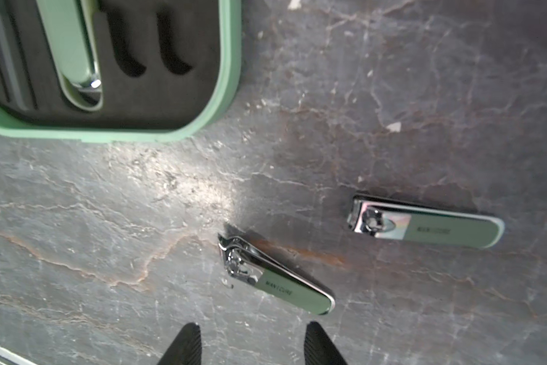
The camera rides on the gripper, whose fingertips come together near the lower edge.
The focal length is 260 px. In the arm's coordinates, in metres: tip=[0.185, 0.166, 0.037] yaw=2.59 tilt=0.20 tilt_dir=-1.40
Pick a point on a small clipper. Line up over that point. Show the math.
Small clipper: pixel (250, 266)
Spot straight below the gripper: (263, 291)
Error right in the picture ≈ -0.006 m
Error up in the picture ≈ 0.013 m
Picture right, in the arm's axes = (cos(yaw), sin(yaw)) = (cos(2.59), sin(2.59)) = (-0.852, 0.524)
Picture up, in the arm's axes = (-sin(yaw), cos(yaw)) = (-0.524, -0.852)
Move = error right * picture right + error up * picture up = -0.006 * (-0.852, 0.524) + 0.013 * (-0.524, -0.852) = (-0.002, -0.014) m
Target = tip + move = (0.185, 0.166) + (-0.002, -0.014) = (0.183, 0.152) m
Distance to move = sqrt((-0.002)^2 + (-0.014)^2) = 0.014 m
Lined up to begin with (within 0.02 m)? 0.014 < 0.02, so yes
